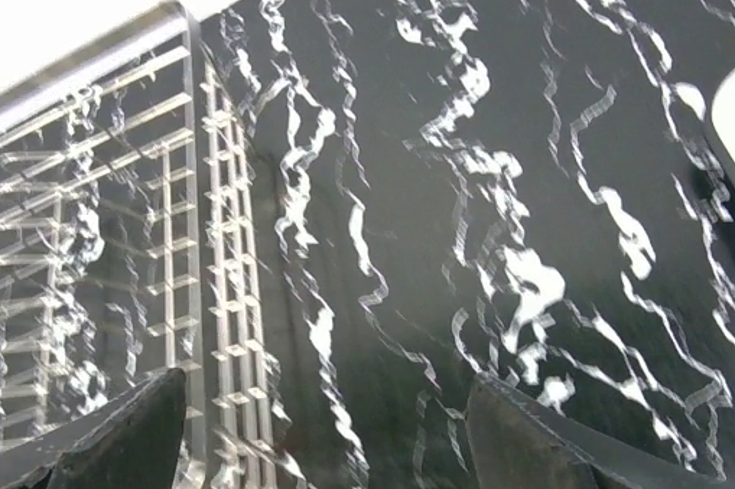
**Question:** Approach-axis distance from fingertips to the dish rack at (58, 248), please.
**Answer:** About 27.5 cm

**Question:** Looking at the image, how far left or right of the fingertips is the dish rack at (58, 248)?
**Answer:** 22.8 cm to the left

